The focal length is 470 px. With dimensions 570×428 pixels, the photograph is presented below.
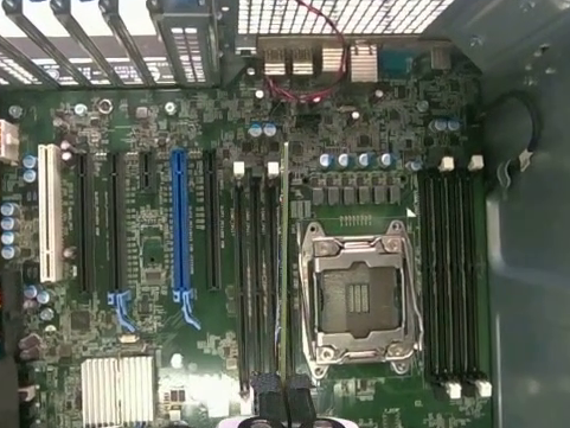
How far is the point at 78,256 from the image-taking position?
289 millimetres

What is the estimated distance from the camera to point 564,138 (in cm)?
25.1

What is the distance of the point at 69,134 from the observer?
297 millimetres

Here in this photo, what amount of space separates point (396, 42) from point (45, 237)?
25.1cm

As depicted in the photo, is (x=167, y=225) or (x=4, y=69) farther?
(x=167, y=225)

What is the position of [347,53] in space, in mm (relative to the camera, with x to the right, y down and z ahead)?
(39, -100, 293)

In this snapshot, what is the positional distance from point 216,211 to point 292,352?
106mm

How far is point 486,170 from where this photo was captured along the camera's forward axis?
1.075 feet

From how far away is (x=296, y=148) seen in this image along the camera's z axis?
0.315 meters

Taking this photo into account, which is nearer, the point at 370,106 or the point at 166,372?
the point at 166,372

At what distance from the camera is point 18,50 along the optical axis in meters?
0.231

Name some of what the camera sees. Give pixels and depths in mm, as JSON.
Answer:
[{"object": "CPU socket", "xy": [357, 294], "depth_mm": 314}]

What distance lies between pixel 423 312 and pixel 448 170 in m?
0.096

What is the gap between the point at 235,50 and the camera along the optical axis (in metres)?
0.292

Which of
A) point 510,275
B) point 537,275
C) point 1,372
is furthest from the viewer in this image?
point 510,275

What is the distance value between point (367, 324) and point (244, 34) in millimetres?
200

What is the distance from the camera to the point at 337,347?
30.8 centimetres

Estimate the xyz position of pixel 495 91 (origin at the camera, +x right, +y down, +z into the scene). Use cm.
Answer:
(13.7, -8.0, 31.1)
